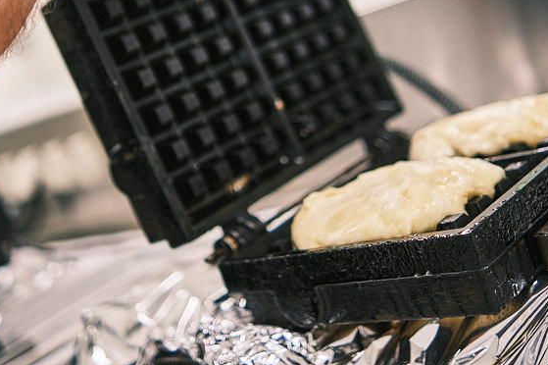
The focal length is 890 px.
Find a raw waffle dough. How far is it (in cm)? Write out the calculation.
Position in the image: (391, 201)
Edge pixels: (291, 231), (503, 170)
Size in pixels = sqrt((503 - 291)**2 + (231 - 170)**2) = 221 px
Real size ~ 12.6 cm
Depth = focal length * real size / size in pixels = 890 * 12.6 / 221 = 50.7 cm
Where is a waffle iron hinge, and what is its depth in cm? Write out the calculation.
Position in the image: (259, 230)
Edge pixels: (206, 259), (406, 135)
Size in pixels = sqrt((406 - 206)**2 + (259 - 135)**2) = 235 px
Real size ~ 15.7 cm
Depth = focal length * real size / size in pixels = 890 * 15.7 / 235 = 59.5 cm
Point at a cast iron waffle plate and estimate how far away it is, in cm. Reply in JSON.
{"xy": [449, 253], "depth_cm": 44.5}
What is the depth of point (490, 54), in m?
0.852
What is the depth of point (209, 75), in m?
0.640
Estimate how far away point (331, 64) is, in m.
0.708
